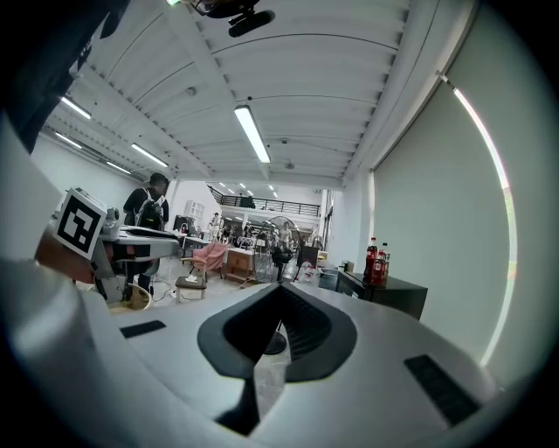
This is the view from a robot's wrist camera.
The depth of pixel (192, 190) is 450.5 cm.
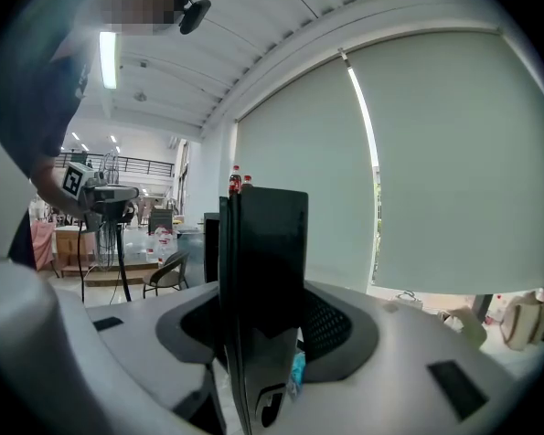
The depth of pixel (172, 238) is 202.4 cm.
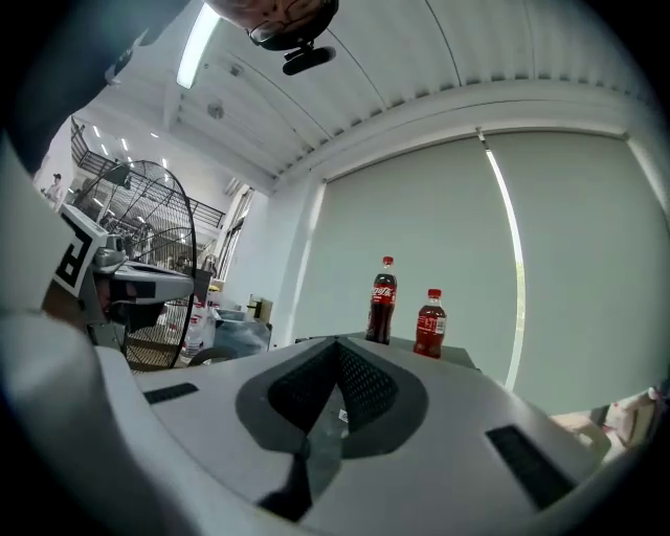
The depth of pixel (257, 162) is 214.9 cm.
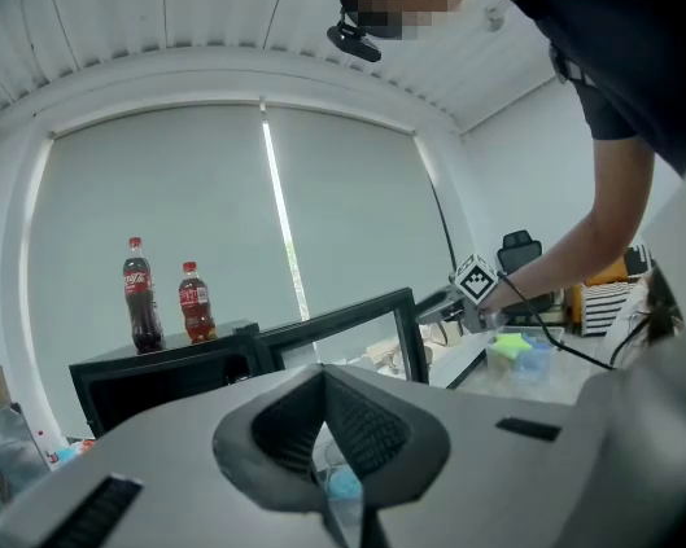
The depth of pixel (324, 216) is 127.8 cm.
